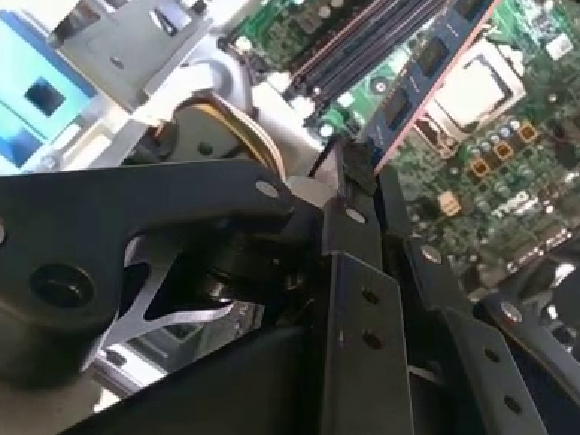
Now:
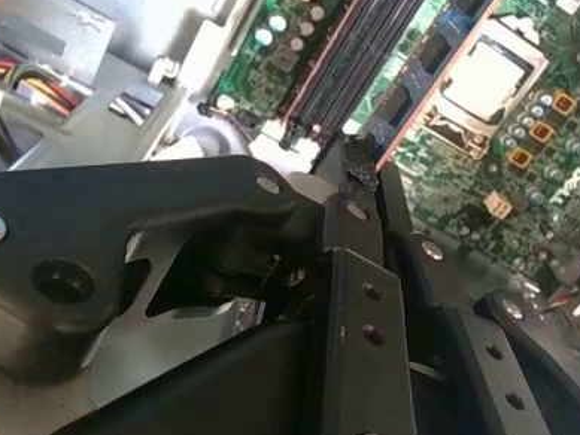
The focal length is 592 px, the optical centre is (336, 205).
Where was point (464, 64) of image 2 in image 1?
[457, 74]
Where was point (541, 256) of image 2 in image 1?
[471, 258]
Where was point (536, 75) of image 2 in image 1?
[512, 101]
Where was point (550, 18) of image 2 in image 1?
[537, 58]
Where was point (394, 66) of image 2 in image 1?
[399, 58]
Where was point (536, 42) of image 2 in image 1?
[520, 73]
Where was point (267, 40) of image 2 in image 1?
[299, 1]
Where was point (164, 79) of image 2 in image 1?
[196, 6]
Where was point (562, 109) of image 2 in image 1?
[525, 136]
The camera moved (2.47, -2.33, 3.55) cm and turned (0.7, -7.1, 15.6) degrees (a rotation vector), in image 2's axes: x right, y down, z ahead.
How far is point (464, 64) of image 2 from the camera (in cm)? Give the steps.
In image 1: (457, 74)
Lens distortion: small
Without the rotation = (457, 74) rotated by (-0.7, 7.1, -15.6) degrees = (494, 39)
Shift in x = 494 - 464 = 30 px
Pixels from centre = 494 - 336 = 158 px
Depth = (focal length · move right - pixels from centre · move ahead) / shift = (592 · 2.47 - 158 · 3.55) / 30 = (1462.24 - 560.9) / 30 = 901.34 / 30 = 30.0 cm
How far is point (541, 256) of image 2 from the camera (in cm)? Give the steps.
In image 1: (471, 258)
Lens distortion: small
Without the rotation = (471, 258) rotated by (-0.7, 7.1, -15.6) degrees = (561, 217)
Shift in y = 217 - 256 = -39 px
Pixels from centre = 217 - 205 = 12 px
Depth = (focal length · move down - pixels from centre · move ahead) / shift = (592 · (-2.33) - 12 · 3.55) / (-39) = (-1379.36 - 42.6) / (-39) = -1421.96 / (-39) = 36.5 cm
